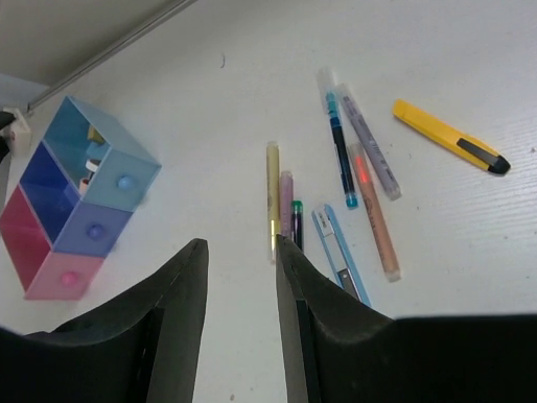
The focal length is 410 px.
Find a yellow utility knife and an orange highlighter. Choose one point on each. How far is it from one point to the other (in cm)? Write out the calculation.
Yellow utility knife: pixel (464, 145), depth ~ 30.5 cm
Orange highlighter: pixel (356, 153), depth ~ 35.8 cm
Difference across the image ~ 6.8 cm
Depth difference = 35.8 - 30.5 = 5.3 cm
Total distance = sqrt(difference across the image**2 + depth difference**2) = sqrt(6.8**2 + 5.3**2) = 8.6 cm
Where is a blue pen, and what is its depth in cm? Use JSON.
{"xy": [324, 77], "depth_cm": 40.2}
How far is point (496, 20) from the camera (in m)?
0.320
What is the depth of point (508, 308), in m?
0.272
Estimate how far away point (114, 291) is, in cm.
51.8
